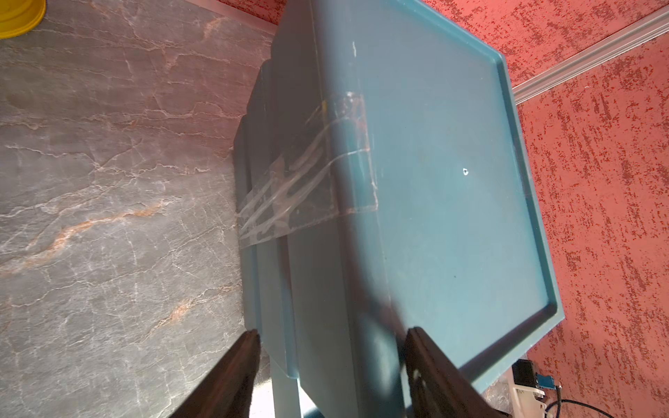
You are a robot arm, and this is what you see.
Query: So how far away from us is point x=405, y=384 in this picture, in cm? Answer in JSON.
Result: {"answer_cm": 8.8}
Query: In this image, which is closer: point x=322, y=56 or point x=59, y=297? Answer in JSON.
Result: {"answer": "point x=322, y=56"}
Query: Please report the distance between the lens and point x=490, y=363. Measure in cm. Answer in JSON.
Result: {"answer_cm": 11.8}
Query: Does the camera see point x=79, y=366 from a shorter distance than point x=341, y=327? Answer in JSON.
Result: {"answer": false}
